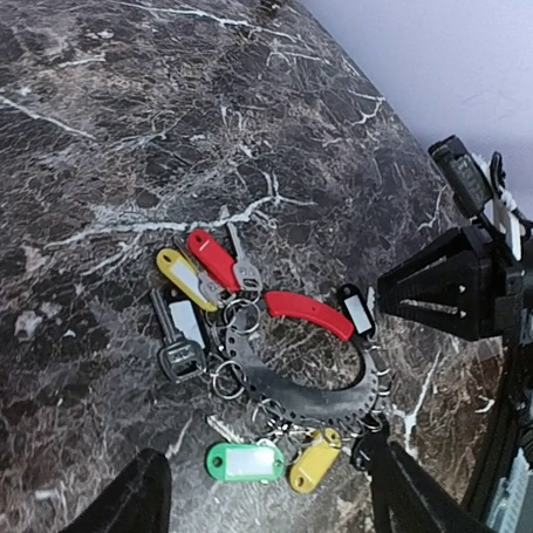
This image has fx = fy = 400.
Q: To center the gripper on the red segment near [284, 303], go left or right?
A: Right.
Q: What's the remaining forward stroke to the red segment near [284, 303]?
A: 172 mm.
Q: how far is the silver key near [246, 272] away from the gripper tips
A: 180 mm.
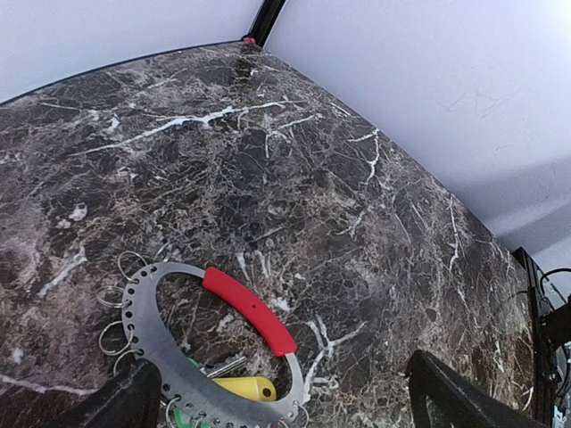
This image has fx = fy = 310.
Q: To center the gripper on the red segment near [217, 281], go left or right?
A: Left.
Q: What's the remaining forward stroke to the red segment?
A: 104 mm.
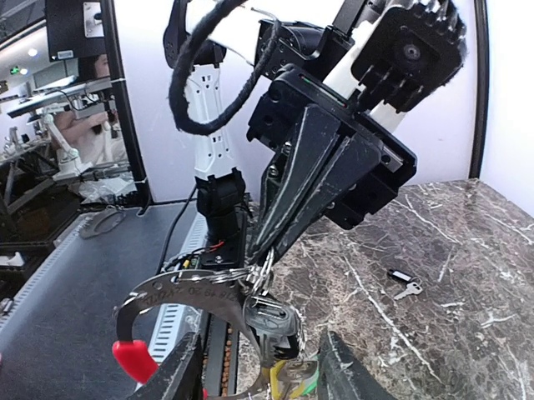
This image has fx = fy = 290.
Q: To center the gripper on the silver key near [414, 287], go left or right?
A: Right.
Q: What's the remaining forward stroke to the silver key near [414, 287]?
A: 231 mm.
